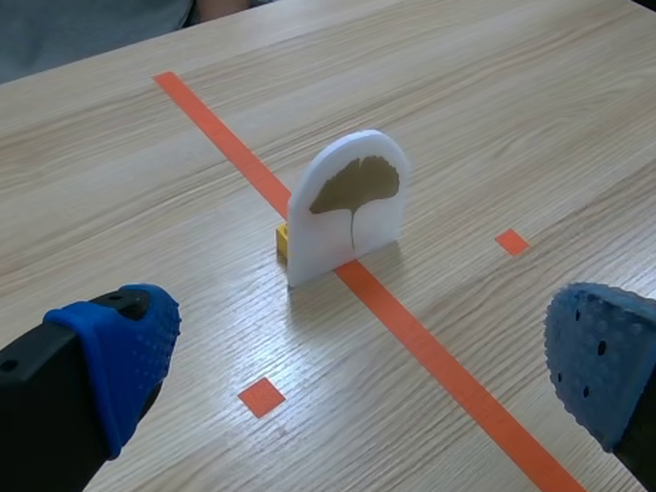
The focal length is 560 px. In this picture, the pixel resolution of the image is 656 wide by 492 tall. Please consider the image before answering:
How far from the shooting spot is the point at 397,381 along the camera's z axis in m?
0.332

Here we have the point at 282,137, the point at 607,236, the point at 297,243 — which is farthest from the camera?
the point at 282,137

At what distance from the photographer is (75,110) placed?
486 millimetres

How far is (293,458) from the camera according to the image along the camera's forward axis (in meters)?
0.297

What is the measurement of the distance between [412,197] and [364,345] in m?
0.143

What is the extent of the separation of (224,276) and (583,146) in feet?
1.099

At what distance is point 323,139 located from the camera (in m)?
0.480

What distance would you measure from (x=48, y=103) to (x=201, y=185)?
0.177 m

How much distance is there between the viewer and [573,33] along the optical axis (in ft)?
2.050

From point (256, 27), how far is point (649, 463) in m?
0.583

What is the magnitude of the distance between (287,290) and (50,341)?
11.38 inches

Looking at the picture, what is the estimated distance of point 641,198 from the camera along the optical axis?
455mm

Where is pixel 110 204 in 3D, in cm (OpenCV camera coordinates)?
(-16.3, -3.1, 41.6)

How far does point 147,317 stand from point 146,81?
469 millimetres

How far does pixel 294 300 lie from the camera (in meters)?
0.367

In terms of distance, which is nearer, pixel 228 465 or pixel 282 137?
pixel 228 465

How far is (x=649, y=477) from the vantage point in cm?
8.9

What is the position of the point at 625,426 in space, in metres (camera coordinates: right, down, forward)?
(0.050, 0.031, 0.092)

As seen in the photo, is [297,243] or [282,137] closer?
[297,243]

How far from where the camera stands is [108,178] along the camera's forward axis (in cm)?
43.3

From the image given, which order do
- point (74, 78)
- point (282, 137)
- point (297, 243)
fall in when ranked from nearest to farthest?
1. point (297, 243)
2. point (282, 137)
3. point (74, 78)

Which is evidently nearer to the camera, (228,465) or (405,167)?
(228,465)

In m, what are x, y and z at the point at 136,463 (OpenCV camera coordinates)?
(-0.104, 0.117, 0.290)
